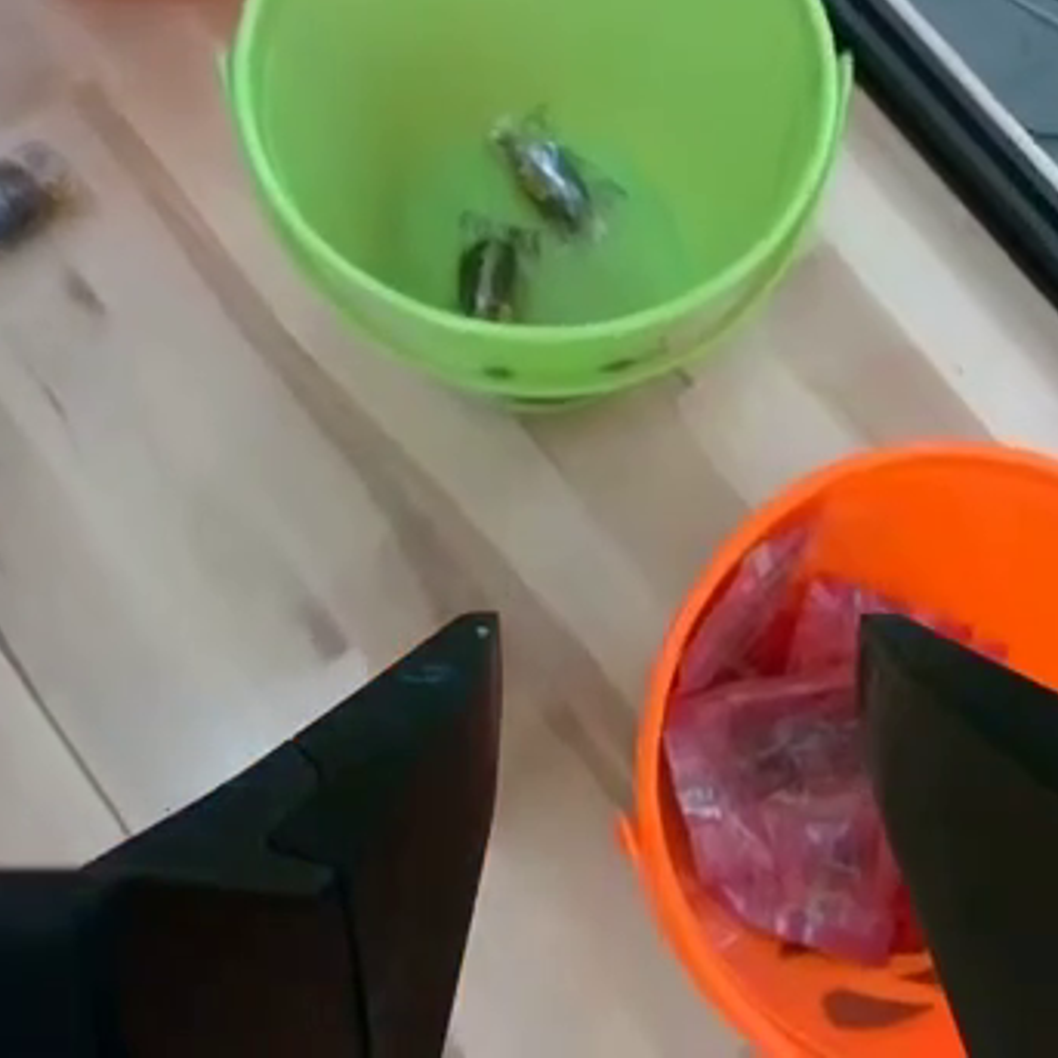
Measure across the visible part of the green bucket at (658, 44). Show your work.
True size ~ 13.6 cm
Edge pixels: (254, 174), (828, 174)
Size in pixels = 828 - 254 = 574 px
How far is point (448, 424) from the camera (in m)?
0.342
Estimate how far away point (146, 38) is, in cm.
36.2
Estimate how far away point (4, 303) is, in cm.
33.7
